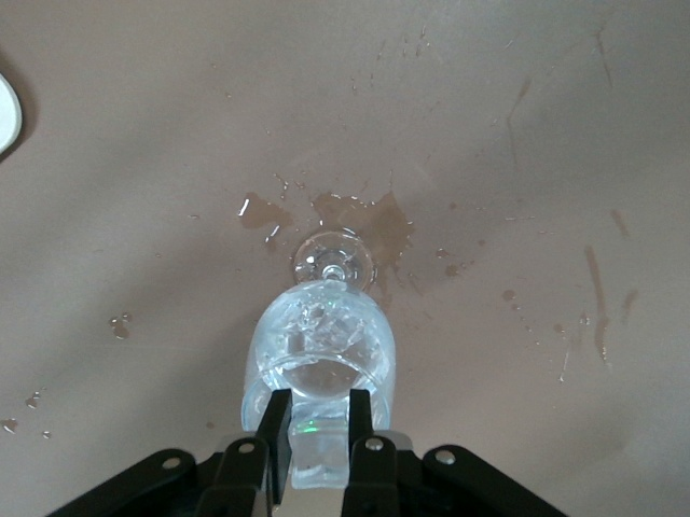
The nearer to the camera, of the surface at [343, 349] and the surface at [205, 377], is the surface at [343, 349].
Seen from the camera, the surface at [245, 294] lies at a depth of 0.369 m.
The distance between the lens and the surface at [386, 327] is 0.203 m.
